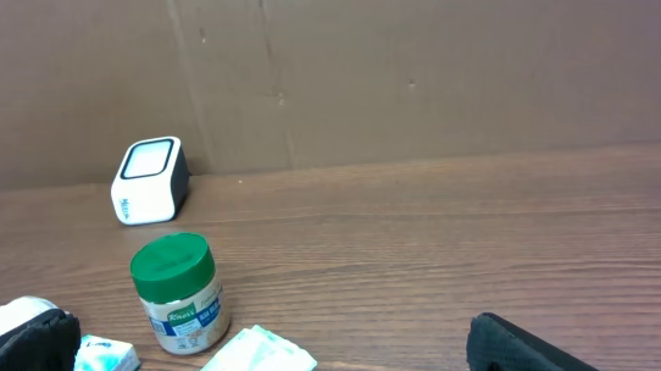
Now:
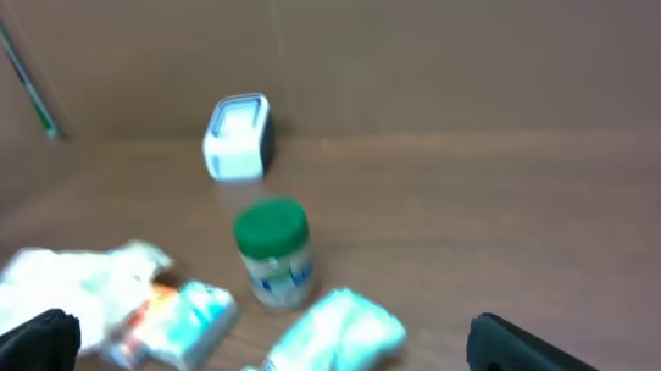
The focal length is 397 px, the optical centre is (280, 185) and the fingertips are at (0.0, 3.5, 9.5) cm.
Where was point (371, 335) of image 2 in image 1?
out of view
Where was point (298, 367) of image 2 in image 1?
out of view
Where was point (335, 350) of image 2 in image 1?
out of view
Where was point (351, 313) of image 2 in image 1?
[261, 350]
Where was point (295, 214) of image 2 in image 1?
[199, 249]
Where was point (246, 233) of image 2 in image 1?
[145, 274]
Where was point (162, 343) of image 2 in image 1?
out of view
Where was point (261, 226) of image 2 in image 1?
[161, 265]
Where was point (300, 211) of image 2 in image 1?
[204, 246]
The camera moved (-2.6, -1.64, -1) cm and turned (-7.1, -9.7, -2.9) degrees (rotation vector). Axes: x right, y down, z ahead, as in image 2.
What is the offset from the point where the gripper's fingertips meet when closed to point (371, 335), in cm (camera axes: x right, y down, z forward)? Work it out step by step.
Same point in image 1: out of view, so can't triangulate
Estimated depth: about 28.7 cm
Right of the camera = (x - centre x) * depth / focal length = (371 - 280) * 28.7 / 397 = 6.6 cm
Down from the camera = (y - centre y) * depth / focal length = (335 - 185) * 28.7 / 397 = 10.8 cm
From the fingertips = (right, down, depth) - fingertips = (6.6, 10.8, 28.7) - (0.0, 3.5, 9.5) = (6.6, 7.3, 19.2) cm
Between the fingers? no
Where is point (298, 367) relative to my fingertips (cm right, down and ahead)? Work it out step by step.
Same point in image 1: out of view, so can't triangulate
Estimated depth: about 28.3 cm
Right of the camera: about 1.2 cm
Down from the camera: about 13.1 cm
From the fingertips = (right, down, depth) - fingertips = (1.2, 13.1, 28.3) - (0.0, 3.5, 9.5) = (1.2, 9.6, 18.8) cm
Between the fingers? no
